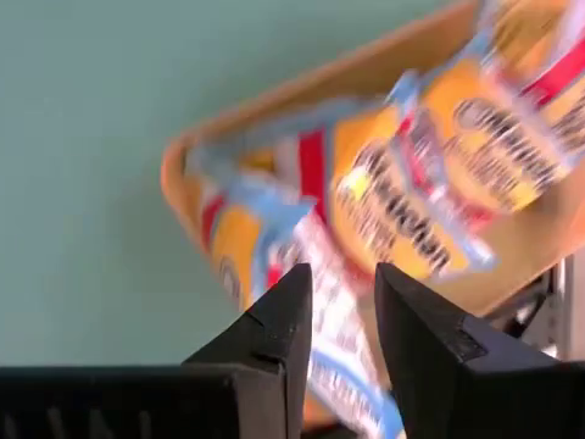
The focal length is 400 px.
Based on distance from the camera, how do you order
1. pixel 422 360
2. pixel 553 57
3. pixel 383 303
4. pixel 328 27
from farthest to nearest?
pixel 328 27
pixel 553 57
pixel 383 303
pixel 422 360

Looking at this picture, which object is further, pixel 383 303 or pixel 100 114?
pixel 100 114

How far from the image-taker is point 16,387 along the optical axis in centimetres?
3.5

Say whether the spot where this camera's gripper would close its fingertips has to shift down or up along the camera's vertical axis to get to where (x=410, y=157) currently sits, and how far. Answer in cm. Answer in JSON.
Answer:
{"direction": "up", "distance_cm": 5.2}

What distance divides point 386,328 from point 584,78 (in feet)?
0.668

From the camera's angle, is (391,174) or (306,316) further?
(391,174)

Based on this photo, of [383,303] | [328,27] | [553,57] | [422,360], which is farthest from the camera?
[328,27]

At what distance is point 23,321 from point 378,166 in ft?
0.711

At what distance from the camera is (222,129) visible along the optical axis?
22.5 cm

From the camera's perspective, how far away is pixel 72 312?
23.9 cm

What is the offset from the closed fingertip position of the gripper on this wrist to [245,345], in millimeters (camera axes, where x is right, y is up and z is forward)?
(-25, -1, -45)

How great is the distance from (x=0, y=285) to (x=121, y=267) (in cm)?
6.0

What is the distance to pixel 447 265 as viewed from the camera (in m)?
0.232

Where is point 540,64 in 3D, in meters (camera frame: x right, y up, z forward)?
(0.130, 0.081, 0.197)

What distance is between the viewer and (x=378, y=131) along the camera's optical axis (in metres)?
0.196

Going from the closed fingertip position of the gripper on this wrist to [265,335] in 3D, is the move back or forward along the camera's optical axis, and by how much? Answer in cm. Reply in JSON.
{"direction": "back", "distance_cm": 4.1}

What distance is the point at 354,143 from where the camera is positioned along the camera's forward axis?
197 mm

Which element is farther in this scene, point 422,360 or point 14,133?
point 14,133

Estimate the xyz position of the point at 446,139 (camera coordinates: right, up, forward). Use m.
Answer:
(0.084, 0.043, 0.210)

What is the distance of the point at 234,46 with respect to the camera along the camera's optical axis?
0.726 ft

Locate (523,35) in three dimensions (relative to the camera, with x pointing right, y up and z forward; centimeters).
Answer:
(11.8, 9.3, 19.3)

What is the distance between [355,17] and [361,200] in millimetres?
116

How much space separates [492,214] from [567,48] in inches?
3.77

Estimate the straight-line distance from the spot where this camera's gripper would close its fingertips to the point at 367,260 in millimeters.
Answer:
114

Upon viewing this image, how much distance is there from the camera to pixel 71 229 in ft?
0.736

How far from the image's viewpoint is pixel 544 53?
0.640 feet

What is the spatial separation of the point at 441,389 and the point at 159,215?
20.4 centimetres
